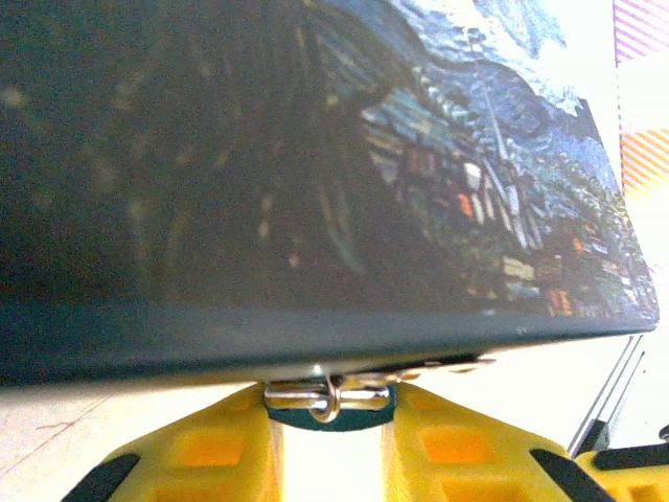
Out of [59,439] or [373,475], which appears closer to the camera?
[59,439]

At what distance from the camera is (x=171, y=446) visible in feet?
0.213

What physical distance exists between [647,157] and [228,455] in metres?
0.636

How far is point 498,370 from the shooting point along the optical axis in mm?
282

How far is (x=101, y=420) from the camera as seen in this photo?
118mm

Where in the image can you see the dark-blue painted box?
(314, 188)

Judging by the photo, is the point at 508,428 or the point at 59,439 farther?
the point at 59,439

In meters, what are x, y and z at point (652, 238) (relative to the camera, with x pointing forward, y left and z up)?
(0.539, -0.431, 0.018)

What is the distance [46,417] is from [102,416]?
0.046 feet

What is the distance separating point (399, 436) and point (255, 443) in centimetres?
2.4

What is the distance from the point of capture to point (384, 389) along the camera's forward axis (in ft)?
0.277

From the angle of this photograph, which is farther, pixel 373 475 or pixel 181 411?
pixel 373 475

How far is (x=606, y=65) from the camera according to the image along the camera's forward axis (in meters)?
0.433

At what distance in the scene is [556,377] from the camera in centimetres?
35.9

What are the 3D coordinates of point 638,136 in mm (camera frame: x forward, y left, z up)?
(516, -394, 147)

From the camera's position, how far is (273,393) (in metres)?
0.076

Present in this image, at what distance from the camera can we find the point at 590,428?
16.90 inches

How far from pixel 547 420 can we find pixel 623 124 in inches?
15.92

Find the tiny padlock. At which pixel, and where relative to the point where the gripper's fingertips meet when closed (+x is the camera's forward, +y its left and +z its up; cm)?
(298,397), offset (-1.6, 0.6, 0.8)
